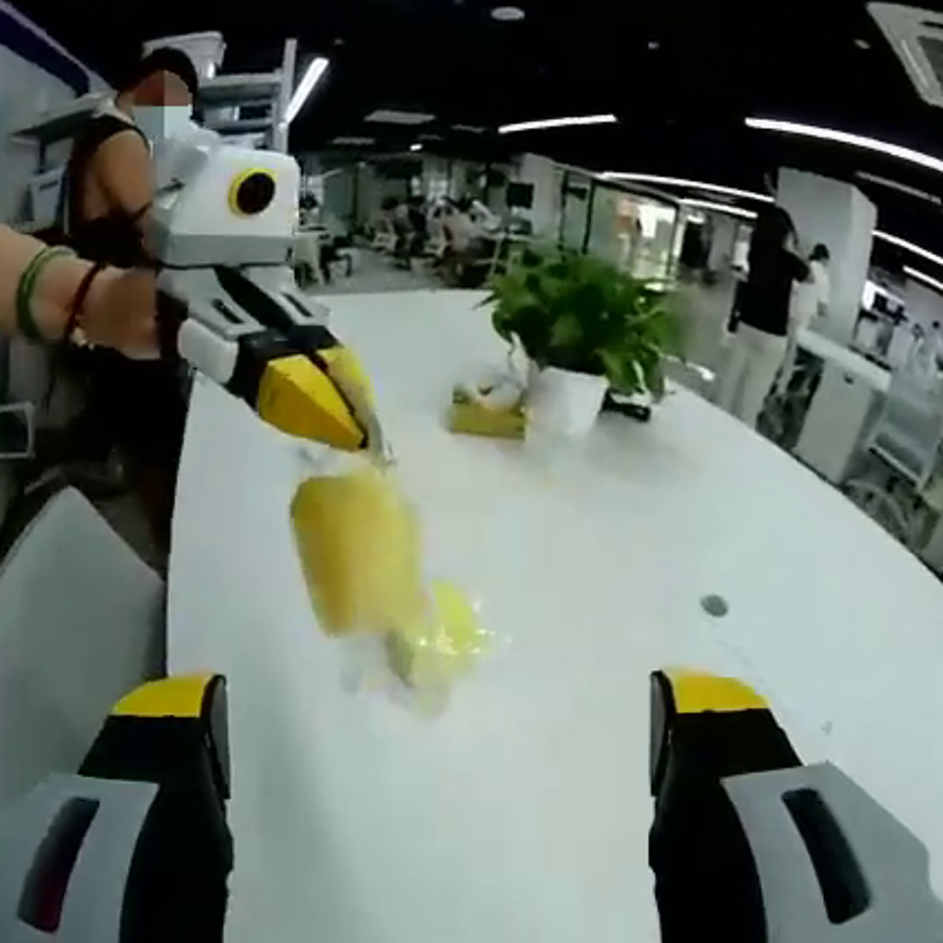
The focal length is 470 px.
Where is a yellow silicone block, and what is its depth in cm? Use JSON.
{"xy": [355, 525], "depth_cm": 19.5}
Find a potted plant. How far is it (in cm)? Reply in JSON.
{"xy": [592, 326], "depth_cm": 68.6}
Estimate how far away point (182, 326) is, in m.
0.177
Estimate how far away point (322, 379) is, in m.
0.185
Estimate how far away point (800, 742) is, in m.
0.315
